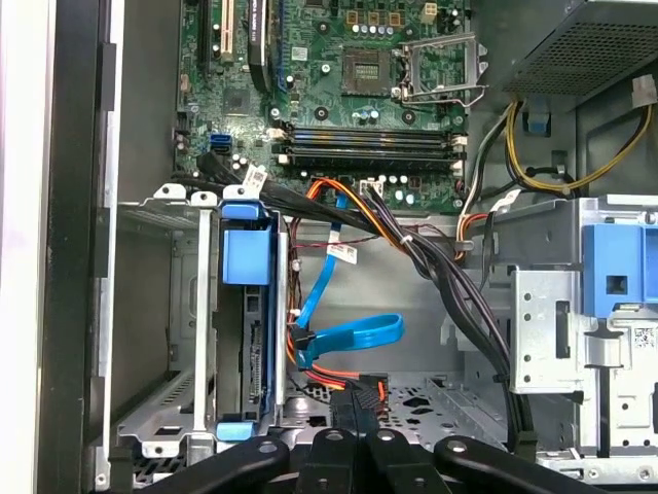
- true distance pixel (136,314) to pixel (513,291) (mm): 226
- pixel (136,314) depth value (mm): 264
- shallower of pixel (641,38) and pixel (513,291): pixel (513,291)
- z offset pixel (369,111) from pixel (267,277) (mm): 147
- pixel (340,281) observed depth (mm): 358
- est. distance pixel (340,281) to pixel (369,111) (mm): 147
